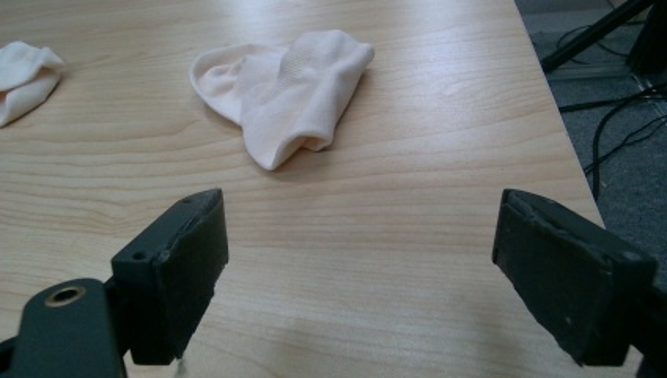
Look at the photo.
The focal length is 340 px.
Query: Need to know how much deeper the spot at x=663, y=241 is than the spot at x=126, y=98.
Result: 54 centimetres
Query: How far apart, point to point, are the spot at x=310, y=164 and the spot at x=663, y=241?
Result: 99 centimetres
Query: For the spot at x=238, y=77 and the spot at x=310, y=164, whose distance to the camera is larger?
Result: the spot at x=238, y=77
Query: What depth does the camera see the spot at x=598, y=82 at?
Result: 116 centimetres
